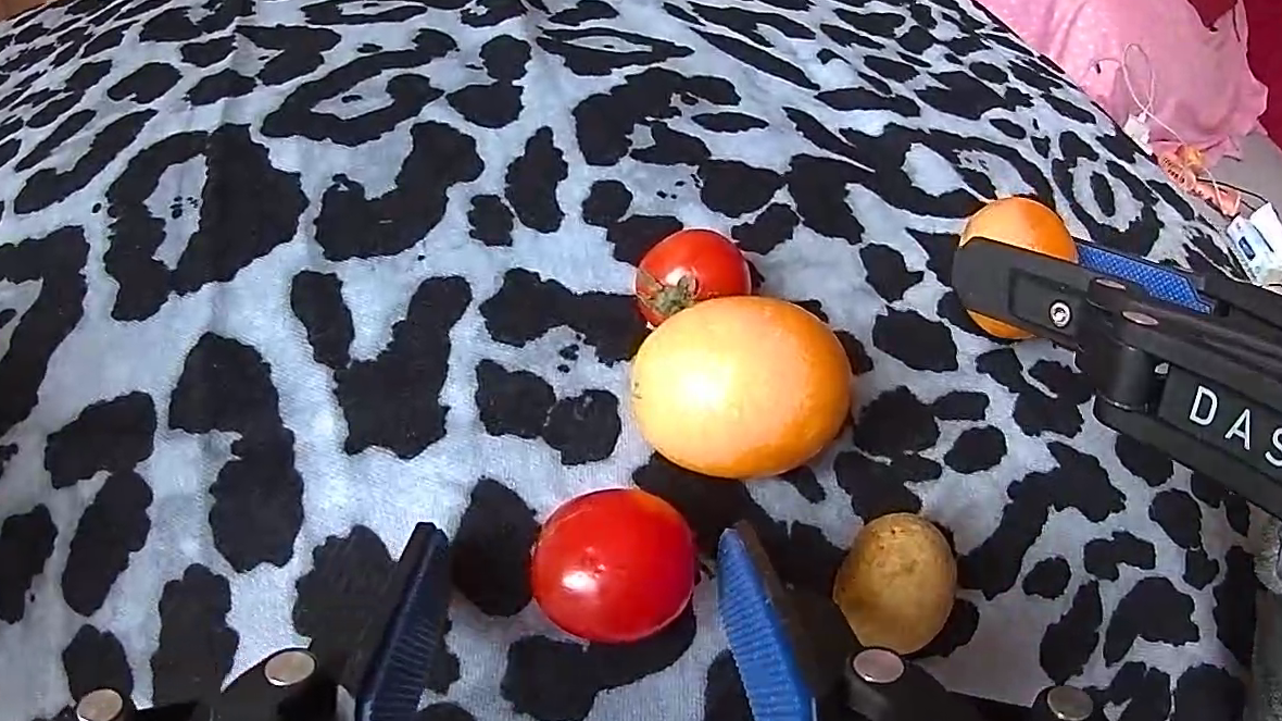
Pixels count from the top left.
How much distance separates the camera from the red tomato at [613, 560] (cm)?
Answer:
10.8 centimetres.
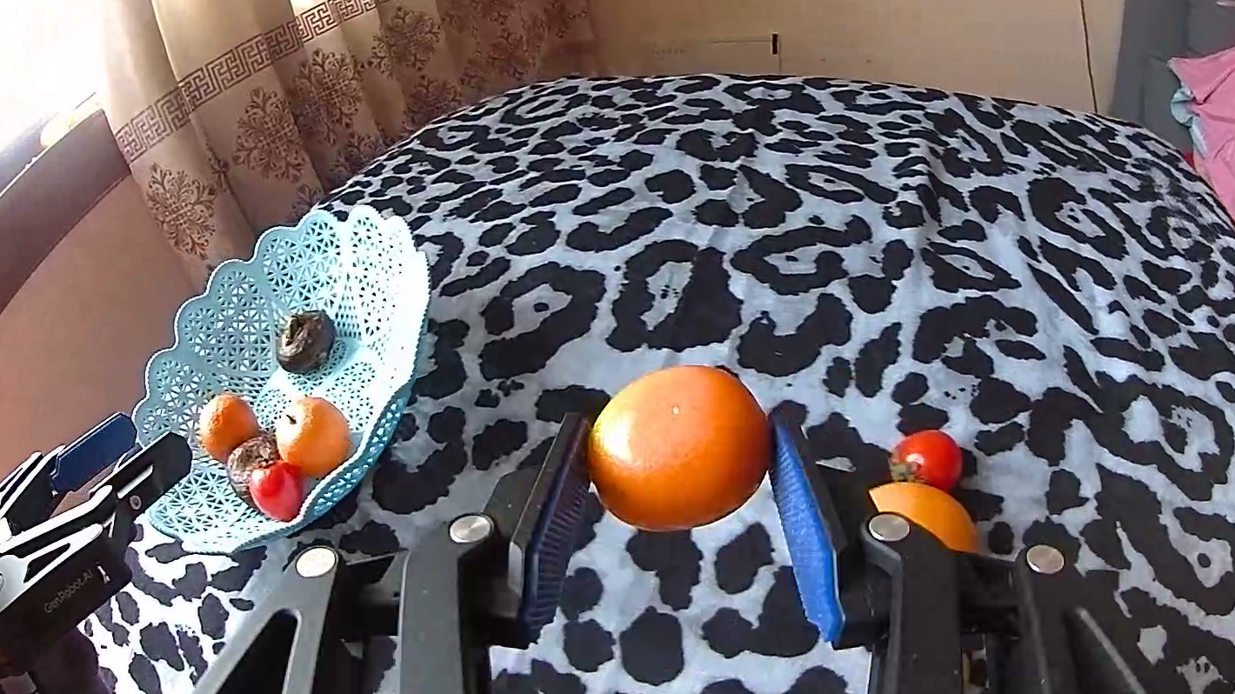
How much distance separates the camera from the light blue lattice basket (cm)?
Answer:
28.2 centimetres.
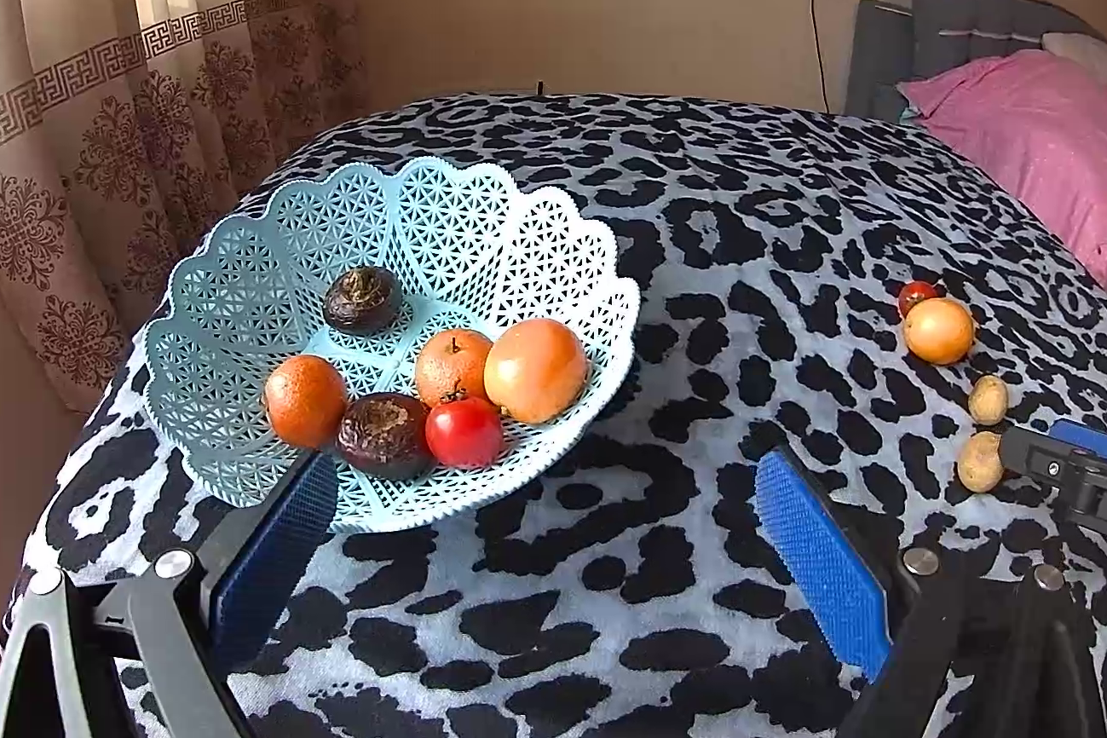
How much distance separates the camera from the red tomato at [460, 430] (cm)?
Answer:
18.4 centimetres.
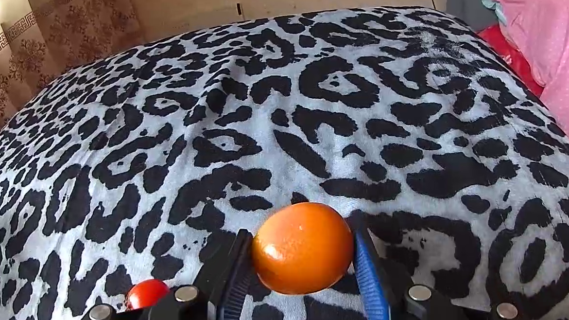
How much distance separates the camera from the red tomato (cm)?
Answer:
13.0 centimetres.
